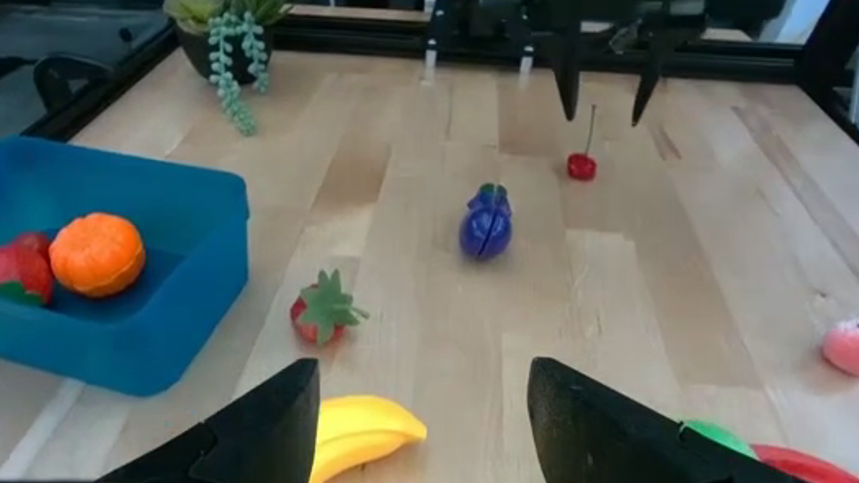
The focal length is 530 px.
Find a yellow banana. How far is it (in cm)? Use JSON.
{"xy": [368, 425], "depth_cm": 23.0}
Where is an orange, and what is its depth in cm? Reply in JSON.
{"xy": [97, 252], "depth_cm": 30.3}
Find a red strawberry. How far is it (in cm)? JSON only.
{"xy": [5, 271], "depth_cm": 28.9}
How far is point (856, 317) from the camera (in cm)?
32.0
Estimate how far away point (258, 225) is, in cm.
38.1
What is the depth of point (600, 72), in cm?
58.5
